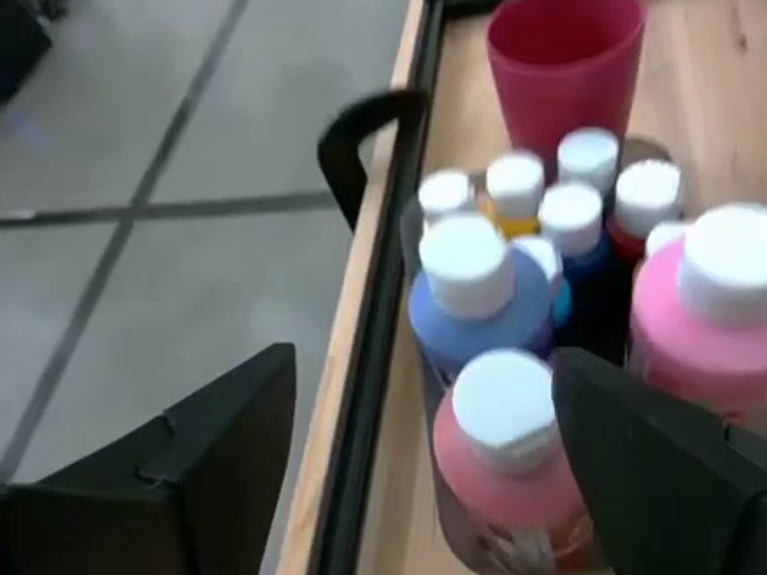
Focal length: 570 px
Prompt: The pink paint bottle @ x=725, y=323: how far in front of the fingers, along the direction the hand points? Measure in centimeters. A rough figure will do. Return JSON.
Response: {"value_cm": 5}

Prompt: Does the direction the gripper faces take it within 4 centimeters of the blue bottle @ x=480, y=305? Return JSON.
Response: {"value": true}

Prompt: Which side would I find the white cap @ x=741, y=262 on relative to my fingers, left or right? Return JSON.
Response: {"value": "right"}

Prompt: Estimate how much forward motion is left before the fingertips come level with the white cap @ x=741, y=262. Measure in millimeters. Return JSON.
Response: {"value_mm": 44}

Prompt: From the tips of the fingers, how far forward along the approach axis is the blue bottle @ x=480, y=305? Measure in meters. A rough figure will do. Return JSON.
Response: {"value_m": 0.06}

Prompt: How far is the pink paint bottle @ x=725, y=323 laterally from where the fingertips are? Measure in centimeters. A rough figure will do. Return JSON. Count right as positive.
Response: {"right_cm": 9}

